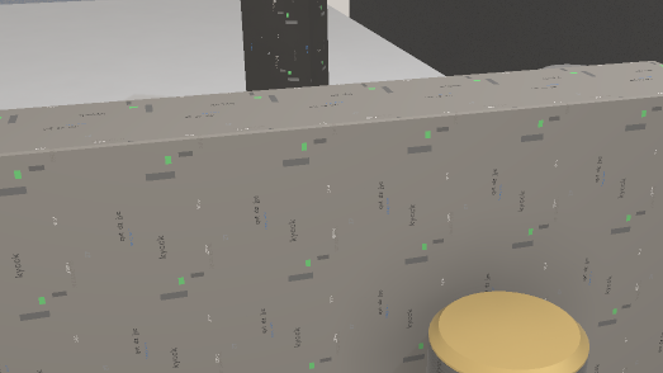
[request] How far is point (x=308, y=145) to the box at (x=284, y=17) (centimeters)? Round it. Don't use digits.
[reply] forty-nine centimetres
[request] How far is point (x=484, y=227) to point (x=126, y=83) (centimeters)? Round it. Don't use digits.
[reply] eighty-nine centimetres
[request] How far is point (x=156, y=168) to point (x=365, y=31) (centimeters)? Round it. Don't use digits.
[reply] one hundred twenty centimetres
[request] How far is point (x=48, y=80) to point (x=336, y=240) (centimeters)? Round it. Don't use digits.
[reply] ninety-four centimetres
[request] Which is further into the scene, the box at (x=284, y=17) or point (x=308, y=145)?
[reply] the box at (x=284, y=17)
[request] Point (x=365, y=31) or point (x=484, y=227): which one is nearer the camera?
[reply] point (x=484, y=227)
